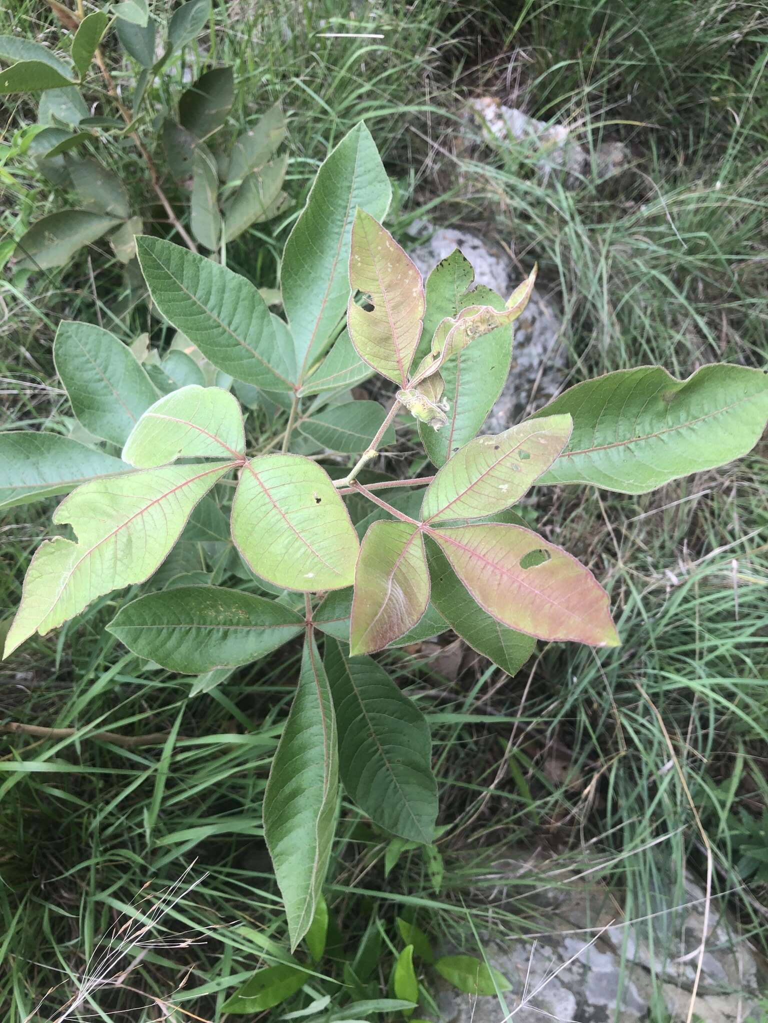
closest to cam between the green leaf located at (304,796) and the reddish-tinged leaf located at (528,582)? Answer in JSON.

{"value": "reddish-tinged leaf"}

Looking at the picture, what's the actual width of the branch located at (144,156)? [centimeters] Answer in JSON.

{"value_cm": 0.4}

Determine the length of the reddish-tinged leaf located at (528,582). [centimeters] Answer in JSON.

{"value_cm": 7.3}

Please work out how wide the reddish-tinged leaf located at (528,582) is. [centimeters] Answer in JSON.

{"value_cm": 3.2}

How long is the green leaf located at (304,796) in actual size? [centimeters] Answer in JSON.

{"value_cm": 13.5}

